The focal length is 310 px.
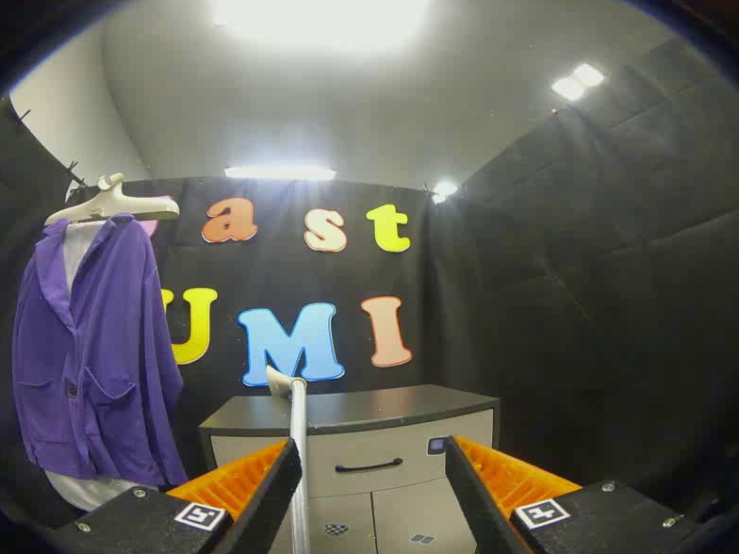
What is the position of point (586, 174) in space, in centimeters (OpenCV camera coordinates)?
(55.1, -32.3, 61.1)

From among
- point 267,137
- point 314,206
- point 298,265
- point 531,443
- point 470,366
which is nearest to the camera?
point 531,443

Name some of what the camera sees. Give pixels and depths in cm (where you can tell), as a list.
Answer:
- steamer (302, 525): 26.5 cm
- purple shirt (90, 364)
- cabinet (363, 468): 38.1 cm

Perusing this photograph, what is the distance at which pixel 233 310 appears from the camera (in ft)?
3.27

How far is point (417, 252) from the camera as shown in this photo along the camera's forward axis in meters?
1.29

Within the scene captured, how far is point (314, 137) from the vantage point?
2.71 metres

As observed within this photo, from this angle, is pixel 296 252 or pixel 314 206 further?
pixel 314 206

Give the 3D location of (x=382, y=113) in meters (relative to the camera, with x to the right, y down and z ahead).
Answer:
(0.109, -1.682, 2.396)

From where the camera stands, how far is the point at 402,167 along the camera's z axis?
324.1 centimetres

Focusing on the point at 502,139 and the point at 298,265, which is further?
the point at 502,139

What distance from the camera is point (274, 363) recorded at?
0.95m

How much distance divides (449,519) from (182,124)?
3415 millimetres

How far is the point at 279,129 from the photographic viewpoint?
2542mm

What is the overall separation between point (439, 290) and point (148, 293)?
96.5 centimetres

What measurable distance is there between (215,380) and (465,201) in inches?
46.15

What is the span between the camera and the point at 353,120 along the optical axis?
2.49 meters

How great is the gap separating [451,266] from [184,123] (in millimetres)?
2808

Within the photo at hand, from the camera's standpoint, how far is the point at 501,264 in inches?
36.60
